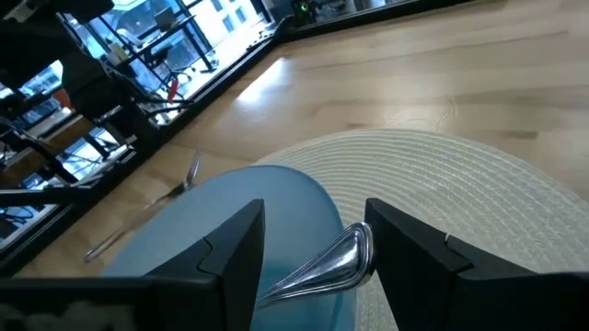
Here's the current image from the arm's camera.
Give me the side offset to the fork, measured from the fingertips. Left: 22.0 cm
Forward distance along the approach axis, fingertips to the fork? 22.9 cm
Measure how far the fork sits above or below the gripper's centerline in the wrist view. Down: 14.8 cm
